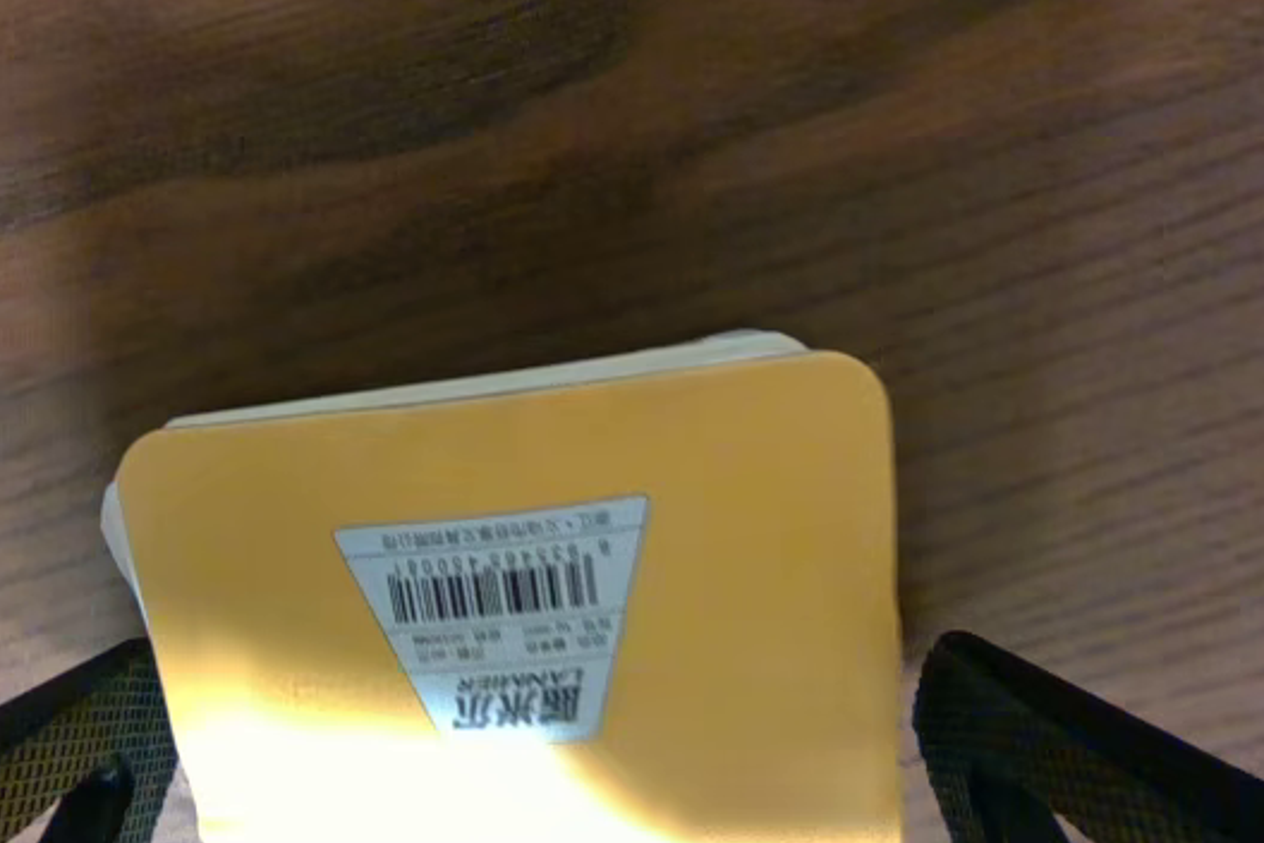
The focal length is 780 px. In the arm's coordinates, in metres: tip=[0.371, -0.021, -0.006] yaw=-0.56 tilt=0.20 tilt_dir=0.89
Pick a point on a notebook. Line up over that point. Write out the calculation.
Notebook: at (515, 585)
Where the gripper would land: (542, 696)
Gap right in the image ≈ -0.002 m
Gap up in the image ≈ 0.020 m
Image right, in the arm's axes = (cos(yaw), sin(yaw)) = (cos(-0.56), sin(-0.56)) = (0.847, -0.531)
Image up, in the arm's axes = (-sin(yaw), cos(yaw)) = (0.531, 0.847)
Move = gap right * image right + gap up * image up = -0.002 * (0.847, -0.531) + 0.020 * (0.531, 0.847) = (0.009, 0.018) m
New position = tip + move = (0.371, -0.021) + (0.009, 0.018) = (0.380, -0.003) m
Distance to move = sqrt(0.009^2 + 0.018^2) = 0.02012 m
Lined up to begin with (within 0.02 m)? 0.02012 >= 0.02, so no
